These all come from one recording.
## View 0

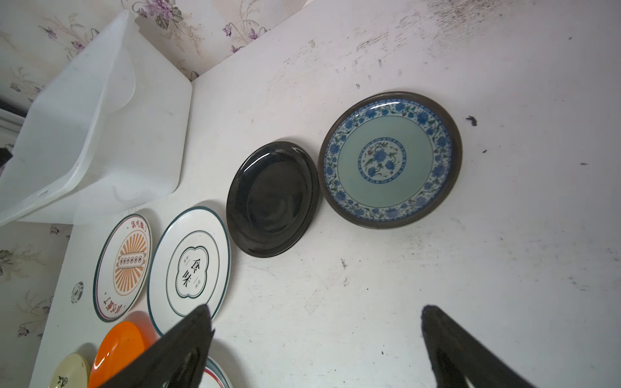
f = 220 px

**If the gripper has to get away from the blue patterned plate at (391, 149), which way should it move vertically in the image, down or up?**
Down.

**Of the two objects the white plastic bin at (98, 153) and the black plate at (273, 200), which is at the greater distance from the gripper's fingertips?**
The white plastic bin.

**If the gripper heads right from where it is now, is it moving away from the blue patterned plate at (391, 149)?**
Nope.

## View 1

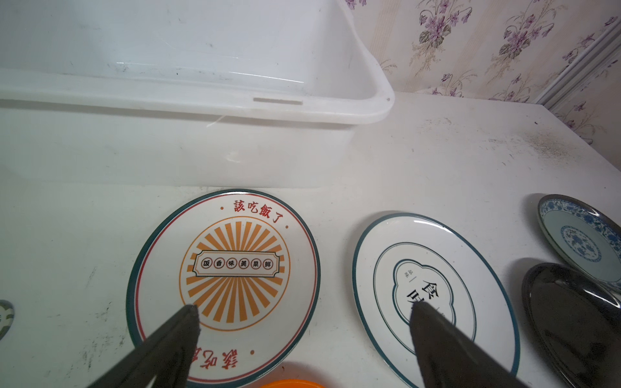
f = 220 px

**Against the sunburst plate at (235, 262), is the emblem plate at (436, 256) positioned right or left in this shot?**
Right.

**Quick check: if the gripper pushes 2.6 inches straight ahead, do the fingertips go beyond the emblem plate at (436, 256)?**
Nope.

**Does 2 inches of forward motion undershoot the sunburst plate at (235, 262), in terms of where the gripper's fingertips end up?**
Yep.

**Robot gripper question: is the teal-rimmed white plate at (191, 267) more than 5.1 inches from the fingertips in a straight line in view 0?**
Yep.

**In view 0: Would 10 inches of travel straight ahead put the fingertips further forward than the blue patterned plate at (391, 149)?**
Yep.

